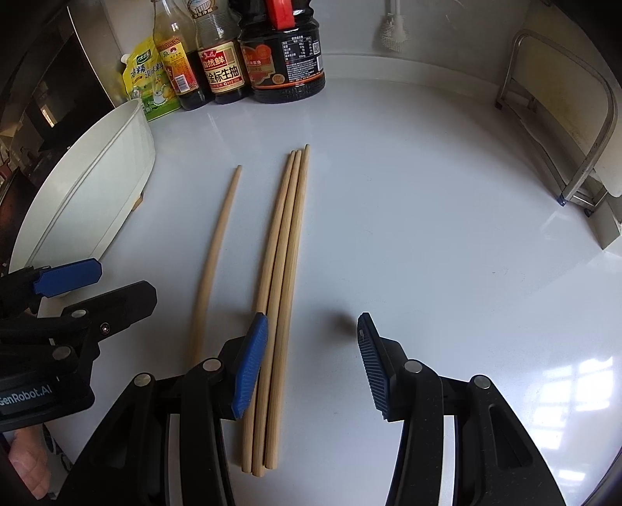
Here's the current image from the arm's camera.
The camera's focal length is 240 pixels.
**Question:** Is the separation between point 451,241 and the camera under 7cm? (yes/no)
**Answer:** no

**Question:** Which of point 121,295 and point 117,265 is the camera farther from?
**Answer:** point 117,265

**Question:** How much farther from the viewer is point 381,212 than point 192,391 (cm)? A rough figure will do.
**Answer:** about 10cm

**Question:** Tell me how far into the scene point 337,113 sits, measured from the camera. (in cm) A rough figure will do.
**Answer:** about 23cm

